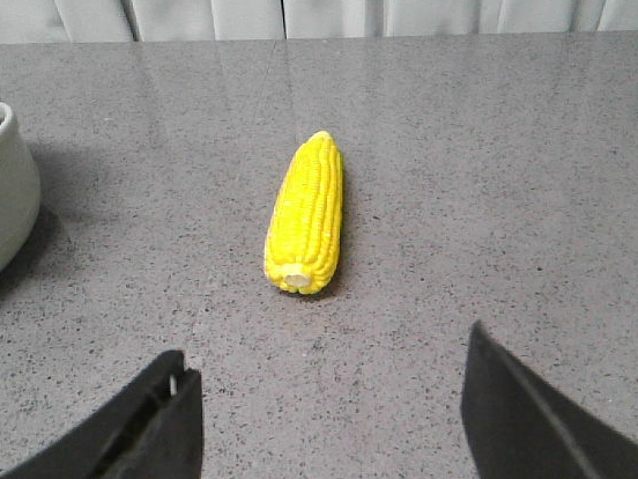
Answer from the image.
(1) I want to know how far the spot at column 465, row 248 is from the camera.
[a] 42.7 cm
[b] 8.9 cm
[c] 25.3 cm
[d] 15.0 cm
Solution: [a]
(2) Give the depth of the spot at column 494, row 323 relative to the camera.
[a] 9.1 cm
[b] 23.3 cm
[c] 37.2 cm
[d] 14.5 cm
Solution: [c]
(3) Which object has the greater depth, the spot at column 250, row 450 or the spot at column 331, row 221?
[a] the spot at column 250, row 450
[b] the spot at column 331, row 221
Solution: [b]
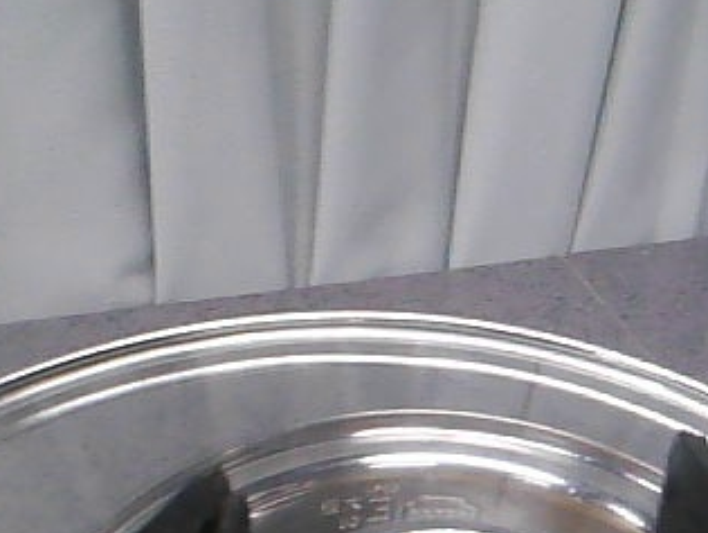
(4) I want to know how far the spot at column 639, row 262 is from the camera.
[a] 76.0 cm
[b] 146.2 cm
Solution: [a]
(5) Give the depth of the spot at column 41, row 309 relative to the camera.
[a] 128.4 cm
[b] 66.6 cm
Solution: [b]
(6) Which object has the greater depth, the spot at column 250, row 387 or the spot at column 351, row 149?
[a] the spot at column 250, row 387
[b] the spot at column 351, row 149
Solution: [b]
